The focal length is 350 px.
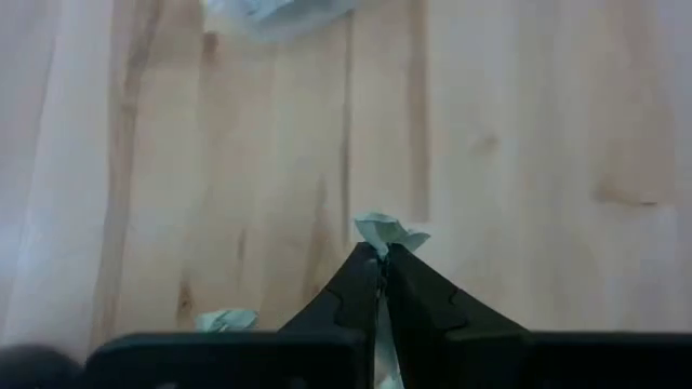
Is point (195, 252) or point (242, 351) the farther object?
point (195, 252)

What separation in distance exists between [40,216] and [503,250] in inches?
11.90

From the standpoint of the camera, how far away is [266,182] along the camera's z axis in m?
0.23

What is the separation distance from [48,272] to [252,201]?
141mm

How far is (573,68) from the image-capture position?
233 millimetres

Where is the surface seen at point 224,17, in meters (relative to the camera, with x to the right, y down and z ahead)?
(-0.089, -0.128, 0.248)

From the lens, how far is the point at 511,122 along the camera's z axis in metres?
0.23

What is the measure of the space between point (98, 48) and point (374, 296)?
0.28 meters

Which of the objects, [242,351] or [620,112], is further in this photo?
[620,112]

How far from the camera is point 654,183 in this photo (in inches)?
8.77

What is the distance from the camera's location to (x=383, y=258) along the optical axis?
0.10 metres

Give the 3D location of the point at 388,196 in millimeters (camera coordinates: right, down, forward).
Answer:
(25, -1, 224)

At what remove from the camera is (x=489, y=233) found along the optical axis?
22.1 cm

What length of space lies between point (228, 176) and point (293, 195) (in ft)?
0.15

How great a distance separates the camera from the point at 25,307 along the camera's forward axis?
0.22m

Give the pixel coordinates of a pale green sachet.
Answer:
(390, 229)

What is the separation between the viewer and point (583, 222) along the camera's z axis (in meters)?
0.22
